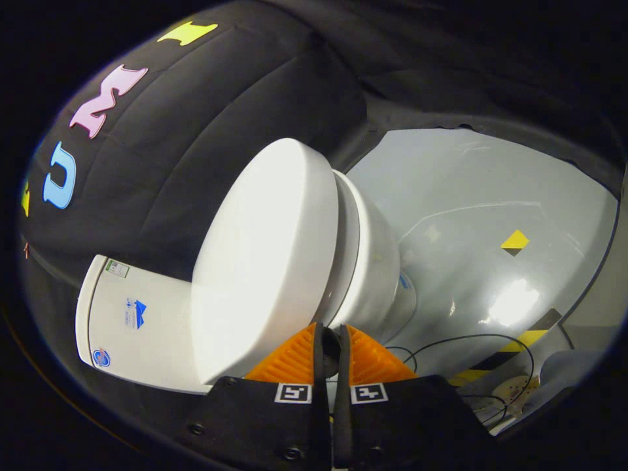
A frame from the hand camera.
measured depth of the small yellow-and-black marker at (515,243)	25.5 cm.
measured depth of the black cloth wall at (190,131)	51.9 cm.
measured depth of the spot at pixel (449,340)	28.6 cm.
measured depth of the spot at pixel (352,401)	5.7 cm.
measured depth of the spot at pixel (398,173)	57.3 cm.
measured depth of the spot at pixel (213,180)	66.6 cm.
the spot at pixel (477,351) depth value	23.2 cm.
